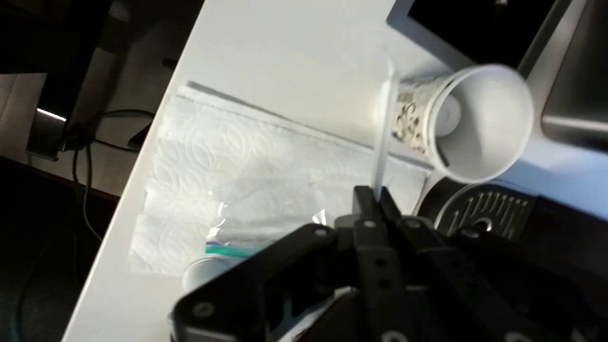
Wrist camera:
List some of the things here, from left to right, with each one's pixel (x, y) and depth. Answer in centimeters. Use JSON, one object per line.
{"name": "white paper towel", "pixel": [215, 158], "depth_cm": 33.1}
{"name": "clear plastic zip bag", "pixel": [252, 214], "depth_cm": 35.4}
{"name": "black drip tray", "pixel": [504, 212], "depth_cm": 39.7}

